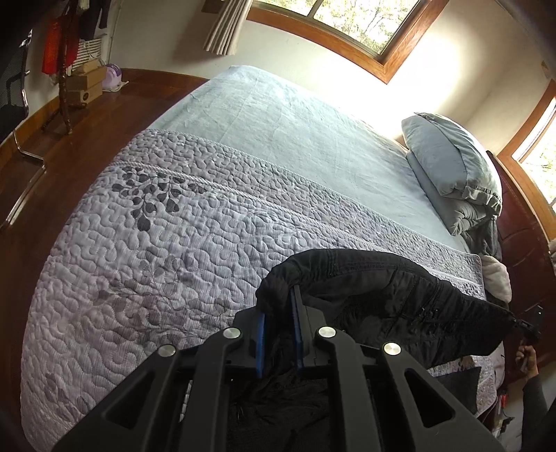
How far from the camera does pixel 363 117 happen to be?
61.34 inches

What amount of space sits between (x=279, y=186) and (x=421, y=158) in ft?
3.221

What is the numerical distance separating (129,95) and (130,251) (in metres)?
1.825

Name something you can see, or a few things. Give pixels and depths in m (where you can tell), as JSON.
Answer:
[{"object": "blue sheet", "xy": [278, 115], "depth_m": 0.699}, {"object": "clothes stand", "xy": [63, 87]}]

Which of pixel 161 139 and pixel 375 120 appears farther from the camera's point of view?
pixel 375 120

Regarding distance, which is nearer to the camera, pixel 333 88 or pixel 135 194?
pixel 135 194

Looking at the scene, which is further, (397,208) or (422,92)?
(422,92)

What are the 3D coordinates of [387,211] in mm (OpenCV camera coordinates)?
(376, -83, 659)

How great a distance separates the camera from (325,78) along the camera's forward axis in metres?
1.320

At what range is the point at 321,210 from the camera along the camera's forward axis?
0.497m

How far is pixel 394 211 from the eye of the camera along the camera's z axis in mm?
682

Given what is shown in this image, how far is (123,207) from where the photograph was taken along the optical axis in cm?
28.6

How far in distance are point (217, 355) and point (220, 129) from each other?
0.573 meters

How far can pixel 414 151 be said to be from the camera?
0.997 m

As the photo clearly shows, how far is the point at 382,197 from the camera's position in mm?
699

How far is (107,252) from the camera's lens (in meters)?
0.238

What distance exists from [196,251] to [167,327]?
4.85 inches

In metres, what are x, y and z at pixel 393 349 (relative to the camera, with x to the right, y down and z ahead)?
(0.044, 0.043, 0.063)
